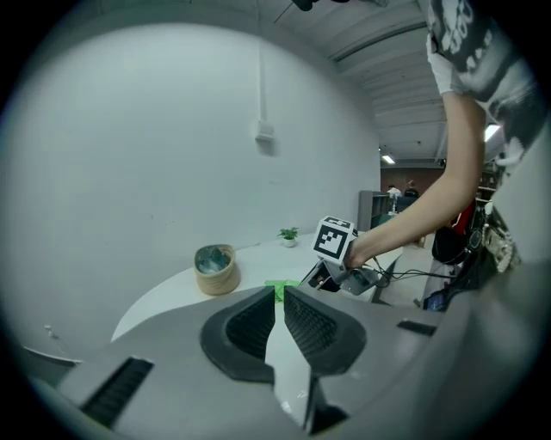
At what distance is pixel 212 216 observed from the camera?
547mm

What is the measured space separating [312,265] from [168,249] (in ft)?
1.975

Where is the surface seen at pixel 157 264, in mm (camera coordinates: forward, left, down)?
(435, 515, 194)

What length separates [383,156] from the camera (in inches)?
134.45

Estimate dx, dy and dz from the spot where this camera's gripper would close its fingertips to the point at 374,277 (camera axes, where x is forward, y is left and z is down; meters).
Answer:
(0.101, -0.190, 0.062)

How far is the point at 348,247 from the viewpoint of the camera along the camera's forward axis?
0.233 meters

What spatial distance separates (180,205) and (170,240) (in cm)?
15.4

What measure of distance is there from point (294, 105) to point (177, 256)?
3.533 ft

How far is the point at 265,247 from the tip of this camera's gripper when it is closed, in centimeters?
55.0

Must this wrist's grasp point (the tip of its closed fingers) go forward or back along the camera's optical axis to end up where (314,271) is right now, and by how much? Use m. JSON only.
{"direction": "forward", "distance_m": 0.143}

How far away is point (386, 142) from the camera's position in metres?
2.757

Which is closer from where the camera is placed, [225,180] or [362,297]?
[362,297]

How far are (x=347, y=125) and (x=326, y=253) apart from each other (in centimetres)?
137.8

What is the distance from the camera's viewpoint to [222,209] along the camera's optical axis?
56.8cm

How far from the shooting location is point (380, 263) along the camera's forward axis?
0.413 metres

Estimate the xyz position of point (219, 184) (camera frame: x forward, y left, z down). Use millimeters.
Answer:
(544, 250, -160)

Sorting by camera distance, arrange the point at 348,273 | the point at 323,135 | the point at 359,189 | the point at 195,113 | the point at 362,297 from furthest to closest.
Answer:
the point at 359,189
the point at 323,135
the point at 195,113
the point at 362,297
the point at 348,273

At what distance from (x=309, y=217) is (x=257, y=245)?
0.407 m

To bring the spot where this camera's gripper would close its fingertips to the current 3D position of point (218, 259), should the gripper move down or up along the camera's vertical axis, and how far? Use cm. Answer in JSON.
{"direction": "down", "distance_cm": 6.7}

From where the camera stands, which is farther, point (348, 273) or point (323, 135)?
point (323, 135)

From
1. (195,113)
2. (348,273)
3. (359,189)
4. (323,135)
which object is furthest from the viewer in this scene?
(359,189)

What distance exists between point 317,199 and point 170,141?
0.898 m

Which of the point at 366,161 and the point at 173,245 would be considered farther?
the point at 366,161

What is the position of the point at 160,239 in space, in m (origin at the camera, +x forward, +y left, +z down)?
(0.437, 0.484, 0.082)

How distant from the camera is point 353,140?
1.073 metres

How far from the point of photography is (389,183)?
154.31 inches

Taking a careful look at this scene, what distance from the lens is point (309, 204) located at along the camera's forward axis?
85.3 cm
